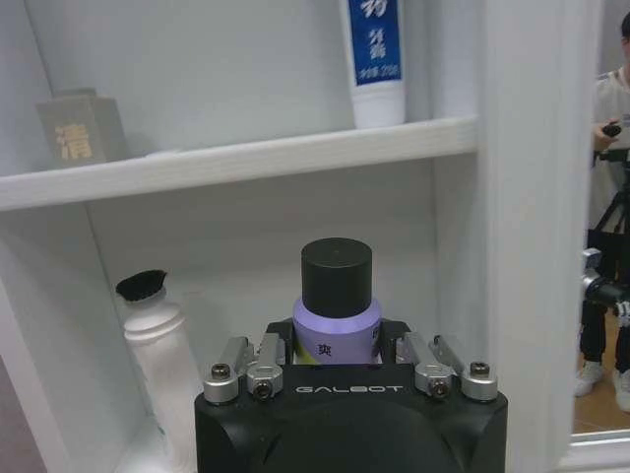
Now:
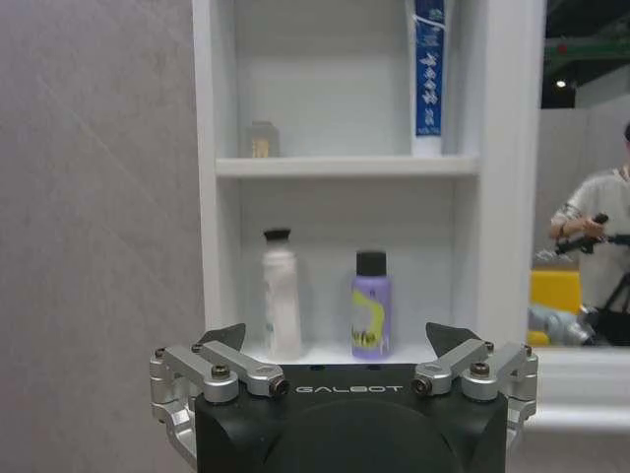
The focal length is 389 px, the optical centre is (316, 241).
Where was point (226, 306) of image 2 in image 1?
[80, 412]
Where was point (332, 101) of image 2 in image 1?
[204, 34]
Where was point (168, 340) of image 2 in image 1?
hidden
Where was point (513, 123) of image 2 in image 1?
[548, 45]
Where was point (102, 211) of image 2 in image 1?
out of view
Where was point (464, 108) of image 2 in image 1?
[440, 21]
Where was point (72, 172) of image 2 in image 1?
out of view
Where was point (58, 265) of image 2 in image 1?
out of view
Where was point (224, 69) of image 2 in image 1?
out of view
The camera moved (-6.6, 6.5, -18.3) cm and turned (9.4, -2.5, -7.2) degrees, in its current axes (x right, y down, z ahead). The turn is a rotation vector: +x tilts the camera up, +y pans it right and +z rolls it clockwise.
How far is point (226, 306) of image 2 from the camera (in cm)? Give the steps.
Match in image 1: (80, 412)
Lens distortion: small
With the camera's turn undone = (80, 412) rotated by (-9.4, 2.5, 7.2) degrees = (60, 455)
Disparity in x = 60 - 226 = -166 px
Pixels from centre = 60 - 316 = -256 px
Depth = (focal length · move right - pixels from centre · move ahead) / disparity = (389 · (-6.6) - (-256) · (-18.3)) / (-166) = (-2567.4 - 4684.8) / (-166) = -7252.2 / (-166) = 43.7 cm
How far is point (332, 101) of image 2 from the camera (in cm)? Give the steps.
Match in image 1: (204, 34)
Lens distortion: small
With the camera's turn undone = (204, 34) rotated by (-9.4, 2.5, 7.2) degrees = (250, 101)
Disparity in x = 250 - 332 = -82 px
Pixels from centre = 250 - 316 = -66 px
Depth = (focal length · move right - pixels from centre · move ahead) / disparity = (389 · (-6.6) - (-66) · (-18.3)) / (-82) = (-2567.4 - 1207.8) / (-82) = -3775.2 / (-82) = 46.0 cm
